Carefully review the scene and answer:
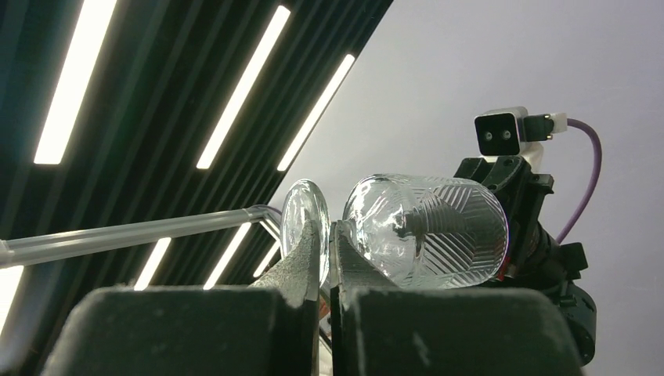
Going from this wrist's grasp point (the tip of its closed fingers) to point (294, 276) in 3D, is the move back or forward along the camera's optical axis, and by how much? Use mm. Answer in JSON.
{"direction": "back", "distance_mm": 65}

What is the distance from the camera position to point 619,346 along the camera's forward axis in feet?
1.947

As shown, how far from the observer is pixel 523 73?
0.639 metres

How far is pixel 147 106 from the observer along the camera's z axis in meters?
1.734

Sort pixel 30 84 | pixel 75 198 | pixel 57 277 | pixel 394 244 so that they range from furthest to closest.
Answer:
pixel 57 277, pixel 75 198, pixel 30 84, pixel 394 244

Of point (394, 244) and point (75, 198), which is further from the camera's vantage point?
point (75, 198)

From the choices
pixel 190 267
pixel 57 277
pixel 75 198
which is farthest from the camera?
pixel 190 267

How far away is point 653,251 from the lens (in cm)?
56.5

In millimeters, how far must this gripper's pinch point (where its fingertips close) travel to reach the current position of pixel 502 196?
178

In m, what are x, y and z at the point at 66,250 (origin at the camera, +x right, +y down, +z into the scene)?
(-0.422, 0.098, 0.537)

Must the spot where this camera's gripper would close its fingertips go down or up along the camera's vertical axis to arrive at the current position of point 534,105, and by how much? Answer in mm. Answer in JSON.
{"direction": "up", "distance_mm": 175}

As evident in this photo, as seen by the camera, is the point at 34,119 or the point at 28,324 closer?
the point at 34,119

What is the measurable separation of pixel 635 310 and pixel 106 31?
1876 millimetres

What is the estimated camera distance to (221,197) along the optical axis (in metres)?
2.658

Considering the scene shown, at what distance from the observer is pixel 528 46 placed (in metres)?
0.632

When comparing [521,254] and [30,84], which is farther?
[30,84]

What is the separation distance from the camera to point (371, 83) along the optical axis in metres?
0.786

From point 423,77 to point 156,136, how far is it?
1651 millimetres

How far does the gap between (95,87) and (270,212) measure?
1.171m

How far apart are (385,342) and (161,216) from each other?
8.416ft

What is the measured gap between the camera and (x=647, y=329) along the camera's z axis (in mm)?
574

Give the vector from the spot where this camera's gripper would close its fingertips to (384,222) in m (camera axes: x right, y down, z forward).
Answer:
(0.027, -0.001, 0.013)

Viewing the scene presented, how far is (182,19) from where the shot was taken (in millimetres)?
1576

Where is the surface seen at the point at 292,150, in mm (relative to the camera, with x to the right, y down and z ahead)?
(-327, -338, 2930)

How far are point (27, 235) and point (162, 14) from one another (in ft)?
4.314

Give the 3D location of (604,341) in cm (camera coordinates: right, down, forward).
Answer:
(49.2, 27.5, 60.4)

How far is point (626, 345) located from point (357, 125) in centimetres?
65.9
